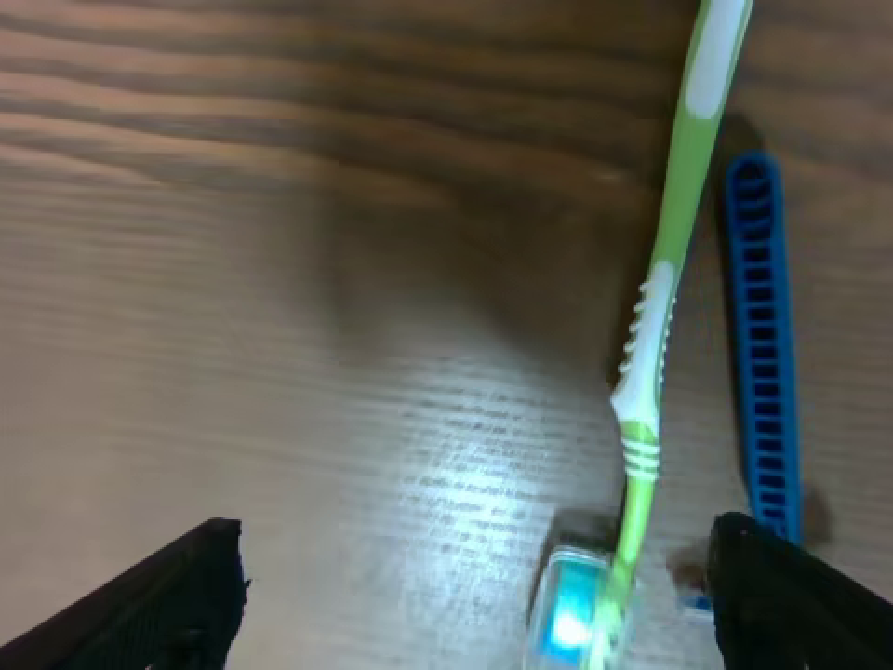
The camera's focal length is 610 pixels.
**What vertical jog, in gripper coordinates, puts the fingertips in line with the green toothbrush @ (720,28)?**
up 7.5cm

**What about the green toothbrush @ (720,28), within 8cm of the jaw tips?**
no

